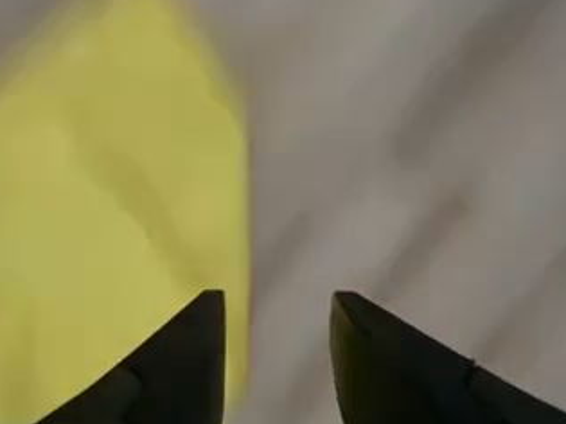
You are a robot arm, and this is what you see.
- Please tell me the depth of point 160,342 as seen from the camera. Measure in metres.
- I'd estimate 0.081 metres.
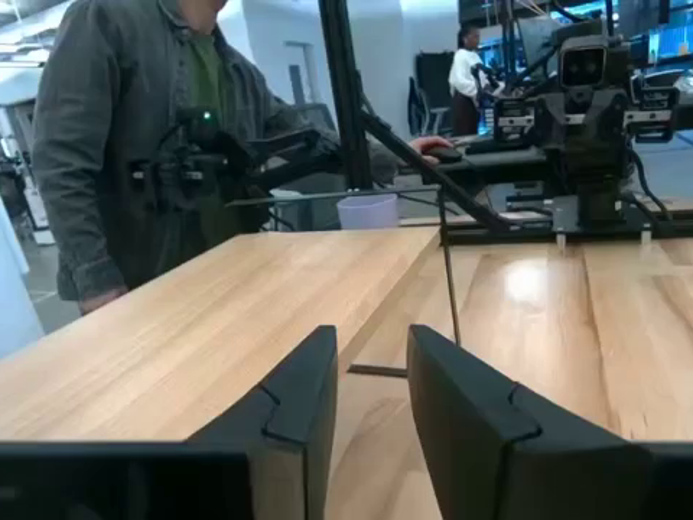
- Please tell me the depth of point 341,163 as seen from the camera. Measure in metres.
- I'd estimate 0.808 metres.
